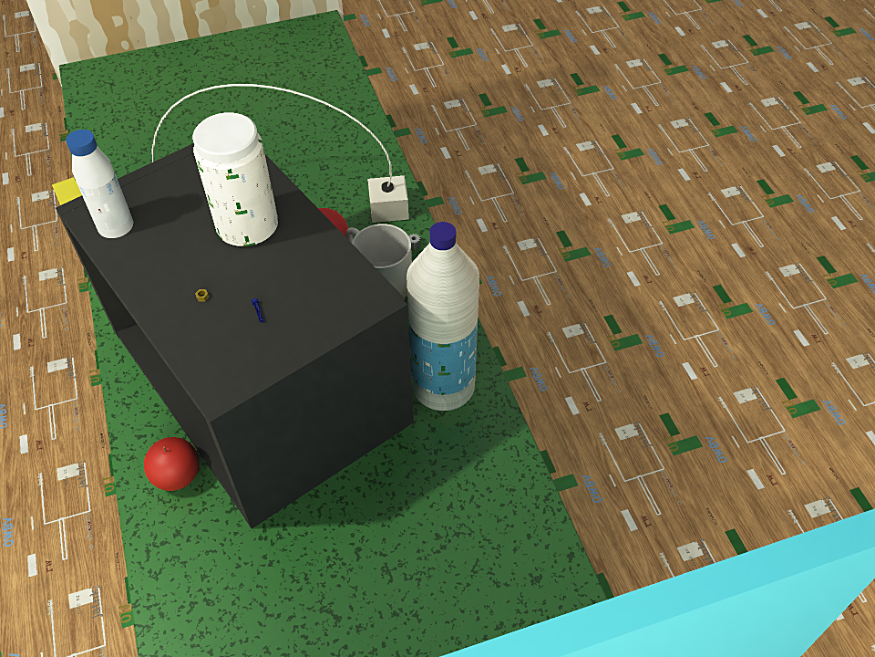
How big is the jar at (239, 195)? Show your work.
Physical size ~ 15.8 cm
Endpoints: (219, 113), (252, 244)
Apparent size = sqrt((252 - 219)**2 + (244 - 113)**2) = 135 px
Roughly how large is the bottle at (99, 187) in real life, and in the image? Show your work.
Physical size ~ 14.0 cm
Endpoints: (75, 130), (120, 235)
Apparent size = sqrt((120 - 75)**2 + (235 - 130)**2) = 114 px
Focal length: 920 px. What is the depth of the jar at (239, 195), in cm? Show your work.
Depth = focal length * physical size / apparent size = 920 * 15.8 / 135 = 107.7 cm
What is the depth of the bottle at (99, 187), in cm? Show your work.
Depth = focal length * physical size / apparent size = 920 * 14.0 / 114 = 113.0 cm
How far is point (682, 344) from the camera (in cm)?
239.5
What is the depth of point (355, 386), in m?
1.10
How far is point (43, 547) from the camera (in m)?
2.07
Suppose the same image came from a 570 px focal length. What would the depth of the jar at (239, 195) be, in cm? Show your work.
Depth = focal length * physical size / apparent size = 570 * 15.8 / 135 = 66.7 cm
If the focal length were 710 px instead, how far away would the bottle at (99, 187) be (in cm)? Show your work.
Depth = focal length * physical size / apparent size = 710 * 14.0 / 114 = 87.2 cm
